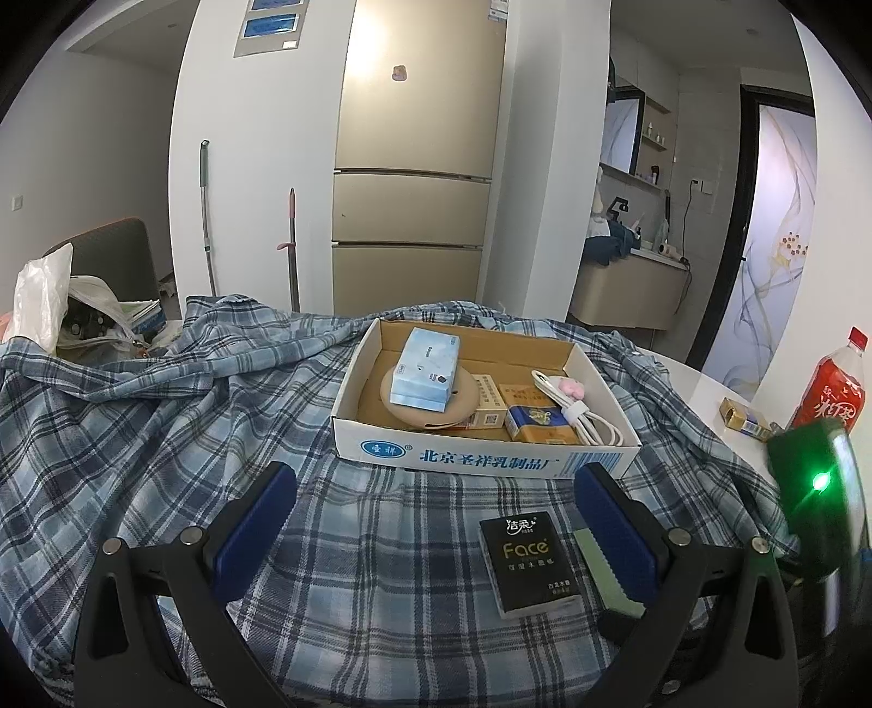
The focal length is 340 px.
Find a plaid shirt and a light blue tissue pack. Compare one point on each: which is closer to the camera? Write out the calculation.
Plaid shirt: pixel (370, 600), depth ≈ 14.9 cm
Light blue tissue pack: pixel (425, 370), depth ≈ 24.6 cm
Compare the depths: 14.9 < 24.6
Closer to the camera: plaid shirt
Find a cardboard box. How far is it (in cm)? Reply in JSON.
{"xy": [368, 433], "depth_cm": 22.2}
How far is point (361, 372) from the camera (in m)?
0.307
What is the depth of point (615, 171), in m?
1.478
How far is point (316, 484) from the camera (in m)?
0.213
